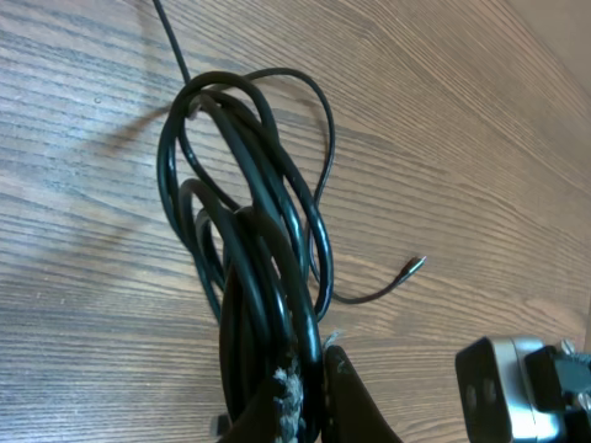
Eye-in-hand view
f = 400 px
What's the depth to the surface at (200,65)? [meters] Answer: 0.286 m
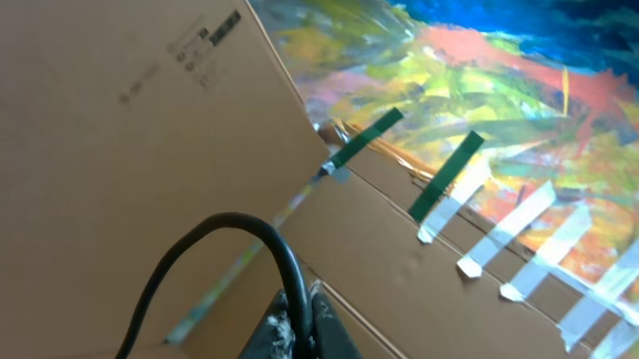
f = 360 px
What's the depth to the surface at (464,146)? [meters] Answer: 1.071 m
